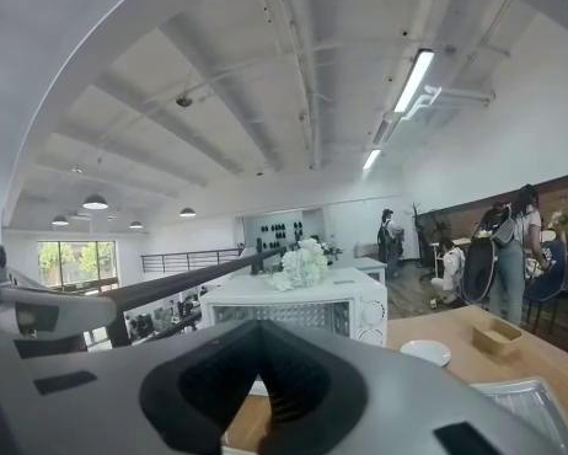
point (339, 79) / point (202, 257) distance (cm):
604.5
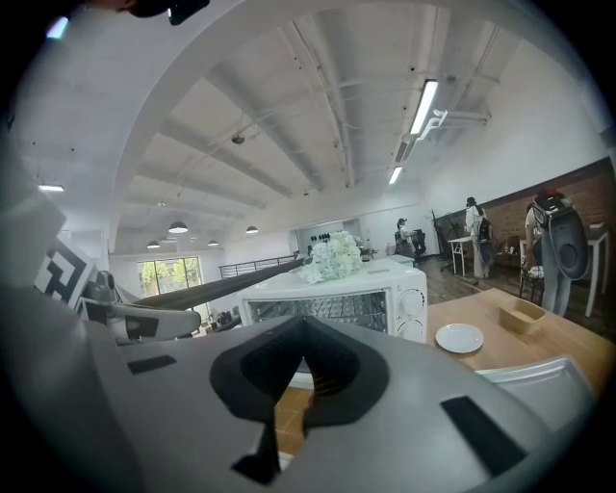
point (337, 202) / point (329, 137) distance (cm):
280.7
